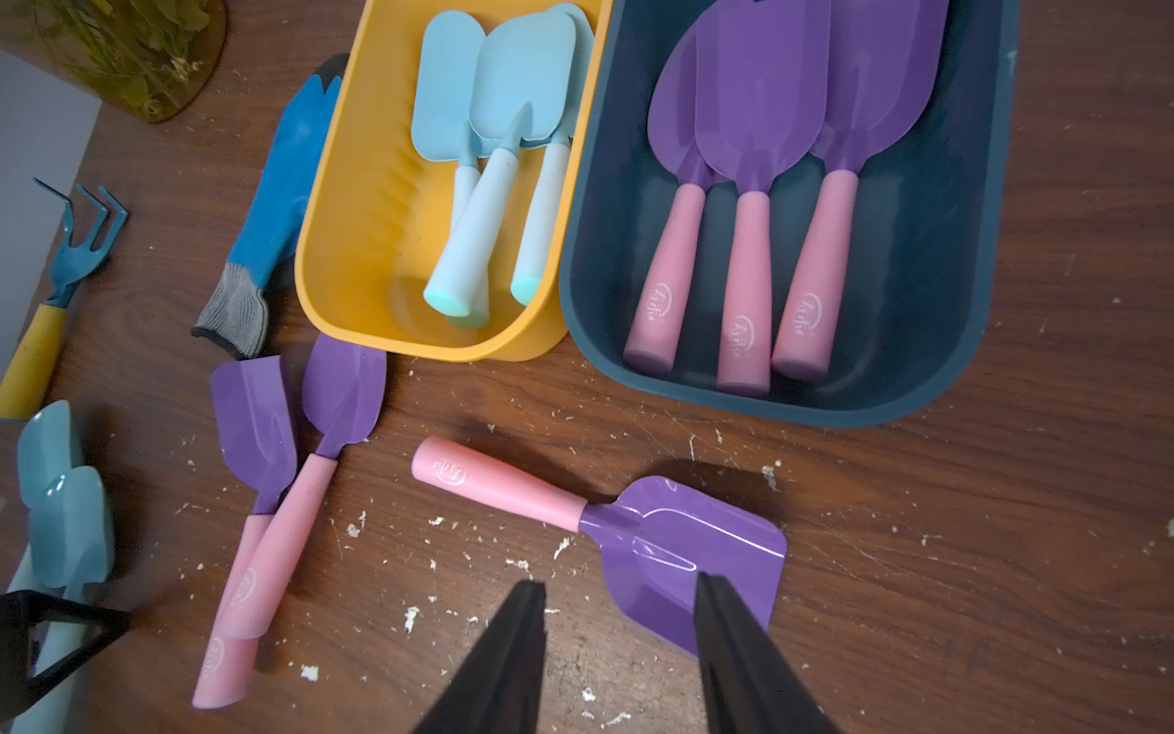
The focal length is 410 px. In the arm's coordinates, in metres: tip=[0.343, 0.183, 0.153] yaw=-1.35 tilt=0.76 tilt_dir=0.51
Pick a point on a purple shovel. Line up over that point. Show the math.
Purple shovel: pixel (693, 547)
Where the gripper would land: (670, 541)
Gap right in the picture ~ 0.012 m
Gap up in the picture ~ -0.002 m
Picture right, in the arm's axes = (cos(yaw), sin(yaw)) = (cos(-1.35), sin(-1.35)) = (0.219, -0.976)
Picture up, in the arm's axes = (-sin(yaw), cos(yaw)) = (0.976, 0.219)
Move = gap right * picture right + gap up * picture up = 0.012 * (0.219, -0.976) + (-0.002) * (0.976, 0.219) = (0.001, -0.012) m
Goal = tip + move = (0.343, 0.183) + (0.001, -0.012) = (0.344, 0.171) m
Length of the move = sqrt(0.001**2 + (-0.012)**2) = 0.012 m
Already lined up (within 0.02 m)? 0.012 < 0.02, so yes
